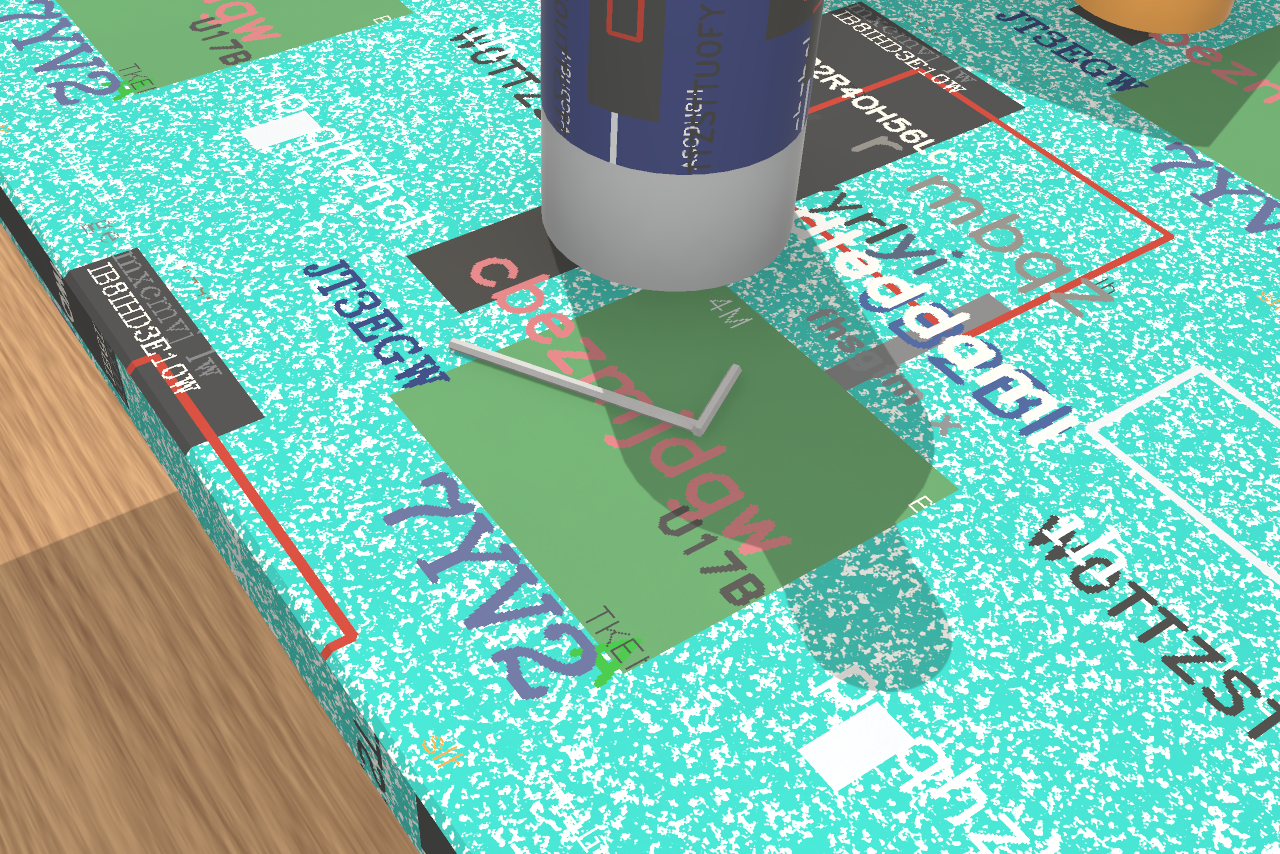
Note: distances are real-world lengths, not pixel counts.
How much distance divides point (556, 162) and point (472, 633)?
14.6cm

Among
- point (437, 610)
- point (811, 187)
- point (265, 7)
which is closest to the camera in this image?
point (437, 610)

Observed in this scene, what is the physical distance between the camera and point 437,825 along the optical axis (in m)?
0.309

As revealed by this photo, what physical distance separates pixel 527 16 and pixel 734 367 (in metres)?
0.198

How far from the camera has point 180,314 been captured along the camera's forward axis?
1.363 ft

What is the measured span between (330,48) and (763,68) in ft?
0.632

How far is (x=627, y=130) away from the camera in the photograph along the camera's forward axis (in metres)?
0.397

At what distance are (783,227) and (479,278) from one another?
0.089 meters

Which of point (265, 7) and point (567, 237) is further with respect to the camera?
point (265, 7)

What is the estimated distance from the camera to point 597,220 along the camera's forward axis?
0.422 metres

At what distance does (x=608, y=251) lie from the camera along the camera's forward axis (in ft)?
1.401

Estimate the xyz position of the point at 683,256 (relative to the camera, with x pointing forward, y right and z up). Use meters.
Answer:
(0.423, 0.012, 0.048)

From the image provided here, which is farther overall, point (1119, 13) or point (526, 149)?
point (1119, 13)

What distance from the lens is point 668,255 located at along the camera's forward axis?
42.3 cm

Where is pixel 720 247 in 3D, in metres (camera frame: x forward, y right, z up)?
(0.424, 0.023, 0.050)

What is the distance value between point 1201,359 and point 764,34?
0.502ft

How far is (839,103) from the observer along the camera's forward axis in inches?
19.96

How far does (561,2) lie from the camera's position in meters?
0.387

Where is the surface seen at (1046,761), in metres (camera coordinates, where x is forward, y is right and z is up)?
(0.324, 0.087, -0.071)

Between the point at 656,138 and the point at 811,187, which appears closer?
the point at 656,138

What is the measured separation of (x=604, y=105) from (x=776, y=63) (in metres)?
0.046

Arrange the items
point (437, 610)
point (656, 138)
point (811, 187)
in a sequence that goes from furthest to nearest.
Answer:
point (811, 187) > point (656, 138) > point (437, 610)

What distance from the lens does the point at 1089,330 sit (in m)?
0.427
